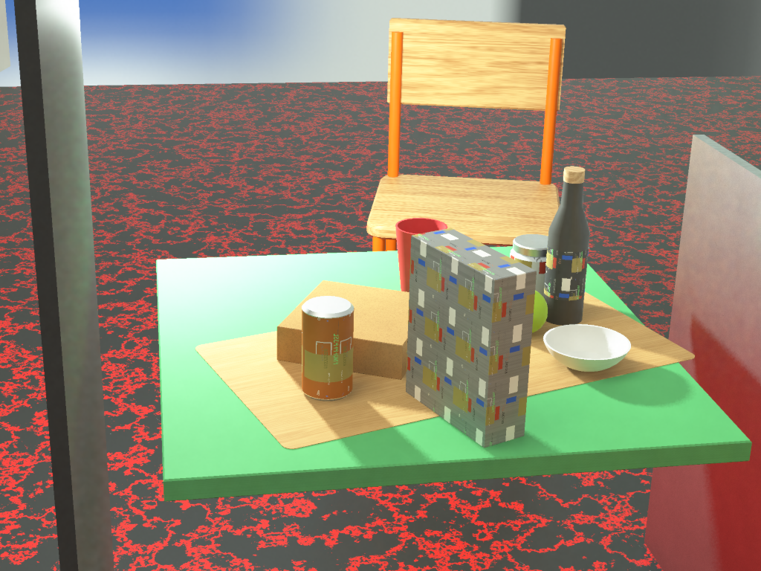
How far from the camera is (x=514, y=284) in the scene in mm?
1450

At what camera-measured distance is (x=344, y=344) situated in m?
1.592

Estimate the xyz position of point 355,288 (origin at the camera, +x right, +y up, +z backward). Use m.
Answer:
(-0.036, -0.004, -1.845)

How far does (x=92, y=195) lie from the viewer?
4440mm

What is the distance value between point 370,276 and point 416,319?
45.1cm

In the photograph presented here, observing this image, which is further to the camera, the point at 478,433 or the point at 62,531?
the point at 478,433

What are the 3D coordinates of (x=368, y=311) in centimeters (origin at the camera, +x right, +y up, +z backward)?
(-1.6, -3.7, -176.3)

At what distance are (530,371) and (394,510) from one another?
933 millimetres

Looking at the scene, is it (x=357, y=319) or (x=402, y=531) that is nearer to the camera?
(x=357, y=319)

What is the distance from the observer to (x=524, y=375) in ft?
4.947

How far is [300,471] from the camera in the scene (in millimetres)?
1454

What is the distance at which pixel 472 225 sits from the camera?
2819 millimetres

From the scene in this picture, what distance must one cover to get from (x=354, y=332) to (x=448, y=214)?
1229mm

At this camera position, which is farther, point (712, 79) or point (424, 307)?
point (712, 79)

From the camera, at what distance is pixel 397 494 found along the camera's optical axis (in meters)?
2.625

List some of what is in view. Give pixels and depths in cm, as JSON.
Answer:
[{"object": "can", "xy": [327, 348], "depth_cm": 158.5}, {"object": "bottle", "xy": [568, 253], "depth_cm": 182.2}]

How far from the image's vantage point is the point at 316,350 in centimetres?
158.9

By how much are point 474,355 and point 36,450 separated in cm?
155.4
